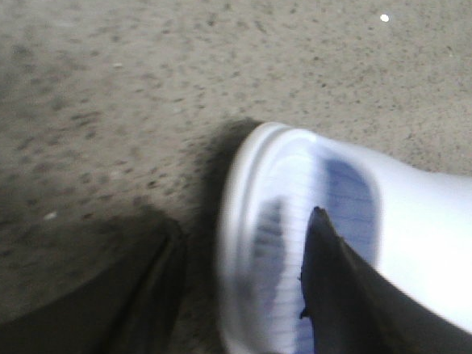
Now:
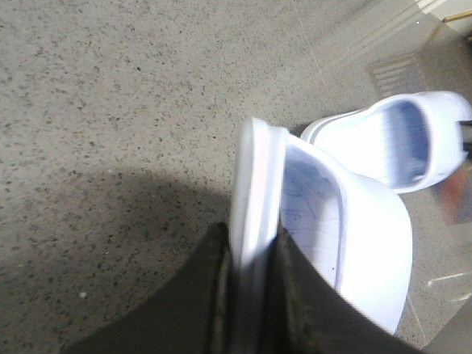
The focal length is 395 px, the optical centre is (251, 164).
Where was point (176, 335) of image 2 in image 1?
on the gripper
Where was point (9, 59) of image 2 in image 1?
[394, 143]
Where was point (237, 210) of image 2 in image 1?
moved
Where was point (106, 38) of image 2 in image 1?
[448, 121]
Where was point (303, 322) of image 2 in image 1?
on the gripper
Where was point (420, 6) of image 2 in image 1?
out of view
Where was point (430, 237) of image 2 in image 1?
out of view
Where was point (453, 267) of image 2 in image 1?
out of view
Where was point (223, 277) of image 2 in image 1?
on the gripper
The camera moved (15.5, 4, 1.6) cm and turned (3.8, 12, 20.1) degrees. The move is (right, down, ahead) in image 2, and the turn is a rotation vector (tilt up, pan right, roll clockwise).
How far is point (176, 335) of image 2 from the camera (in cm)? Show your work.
Match in image 1: it moves with the camera, so can't triangulate
Estimated depth ≈ 6.2 cm
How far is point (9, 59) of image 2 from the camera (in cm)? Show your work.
Match in image 1: (394, 143)
Lens distortion: small
Corrected for the turn = (394, 143) rotated by (-3.8, -12, -20.1) degrees = (297, 138)
Disparity in x = 297 - 9 = 288 px
Pixels from centre = 297 - 251 = 46 px
Depth = (focal length · move right - pixels from centre · move ahead) / disparity = (395 · 15.5 - 46 · 1.6) / 288 = (6122.5 - 73.6) / 288 = 6048.9 / 288 = 21.0 cm
